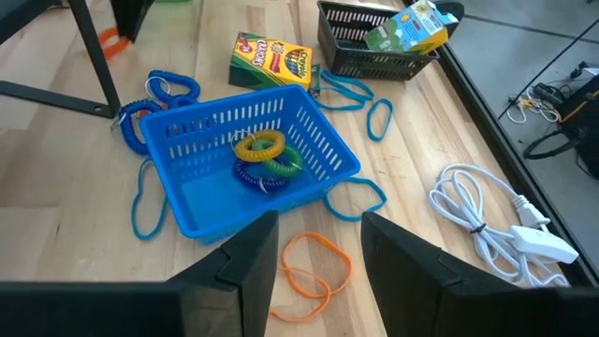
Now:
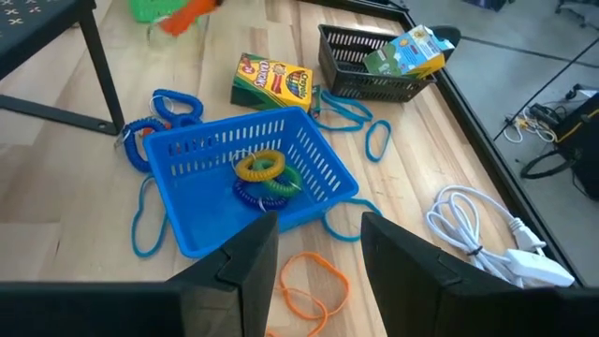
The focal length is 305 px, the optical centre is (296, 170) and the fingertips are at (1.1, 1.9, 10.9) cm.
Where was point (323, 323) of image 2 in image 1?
[326, 302]
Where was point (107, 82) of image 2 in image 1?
[100, 63]
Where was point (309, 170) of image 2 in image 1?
[310, 150]
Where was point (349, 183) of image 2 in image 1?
[351, 162]
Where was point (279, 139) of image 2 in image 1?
[278, 119]
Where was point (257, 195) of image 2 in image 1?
[258, 175]
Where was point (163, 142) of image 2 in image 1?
[160, 124]
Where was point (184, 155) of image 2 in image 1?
[182, 137]
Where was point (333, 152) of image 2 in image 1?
[334, 131]
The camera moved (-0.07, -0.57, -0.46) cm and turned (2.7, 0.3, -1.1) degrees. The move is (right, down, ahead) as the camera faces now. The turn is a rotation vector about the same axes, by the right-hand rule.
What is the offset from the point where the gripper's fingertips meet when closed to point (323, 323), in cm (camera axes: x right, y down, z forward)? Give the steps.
In image 1: (326, 302)
Lens distortion: small
Corrected for the turn = (326, 302) rotated by (-2.7, -0.3, 1.1) degrees = (322, 320)
Shift in y = 320 − 323 = -3 px, too small to triangulate
Depth ≈ 24.3 cm
Right of the camera = (x − centre x) × depth ÷ focal length = (323 − 296) × 24.3 ÷ 305 = 2.2 cm
Down from the camera = (y − centre y) × depth ÷ focal length = (323 − 170) × 24.3 ÷ 305 = 12.2 cm
From the fingertips = (right, down, depth) − fingertips = (2.2, 12.2, 24.3) − (1.1, 1.9, 10.9) = (1.1, 10.3, 13.4) cm
Between the fingers? no
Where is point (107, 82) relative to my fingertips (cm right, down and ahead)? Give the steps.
In image 1: (100, 63)
Lens distortion: small
Corrected for the turn = (100, 63) rotated by (-2.7, -0.3, 1.1) degrees = (103, 75)
Shift in y = 75 − 82 = -7 px, too small to triangulate
Depth ≈ 26.3 cm
Right of the camera ≈ -16.6 cm
Down from the camera ≈ -7.6 cm
From the fingertips = (right, down, depth) − fingertips = (-16.6, -7.6, 26.3) − (1.1, 1.9, 10.9) = (-17.7, -9.5, 15.4) cm
Between the fingers? no
